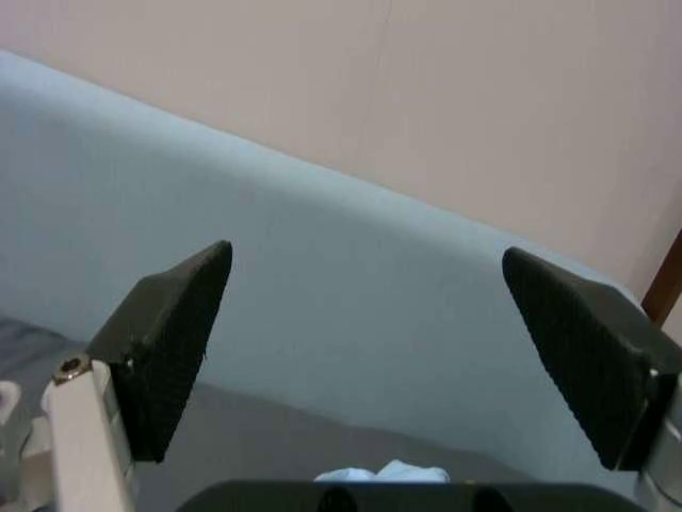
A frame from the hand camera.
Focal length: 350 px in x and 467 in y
Compute the norm of the vector from the surface at [240, 116] to the surface at [23, 264]. Report lengths in centimetres. Number only. 47.8
How far does the surface at [23, 264] lie from the point of view of this shot? Report lengths in centimetres. Number only. 67.0
how far away is the surface at [240, 116] from the camera in this shot
Report lengths in centimetres. Number only. 67.5
Distance from camera to the surface at [38, 362]: does it exceed 100 cm? Reply YES or NO. NO
How far from the surface at [38, 362] is the surface at [266, 291]? Report lengths in centimetres. Number only. 43.4
What's the range from the camera to the surface at [61, 99]? Report lengths in centimetres. Number only. 58.7
Report the depth value at the surface at [266, 291]. Report lengths in centimetres. Number only. 69.2
